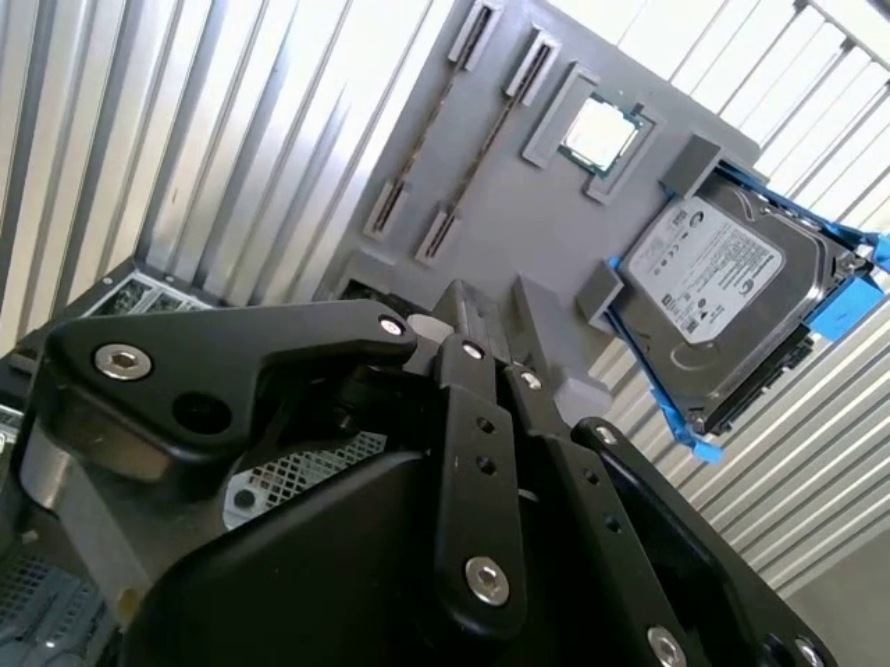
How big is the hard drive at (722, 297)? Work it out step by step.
True size: about 10.1 cm
Opposite edges: (658, 380), (788, 213)
Size in pixels = sqrt((788 - 658)^2 + (380 - 213)^2) = 212 px
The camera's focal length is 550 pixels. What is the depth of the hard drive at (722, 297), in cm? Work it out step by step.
Distance = focal length * true size / size in pixels = 550 * 10.1 / 212 = 26.2 cm
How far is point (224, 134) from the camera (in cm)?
33.3
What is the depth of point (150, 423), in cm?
6.3
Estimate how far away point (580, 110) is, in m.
0.318
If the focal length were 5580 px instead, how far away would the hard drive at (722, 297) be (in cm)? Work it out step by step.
Distance = focal length * true size / size in pixels = 5580 * 10.1 / 212 = 265.8 cm
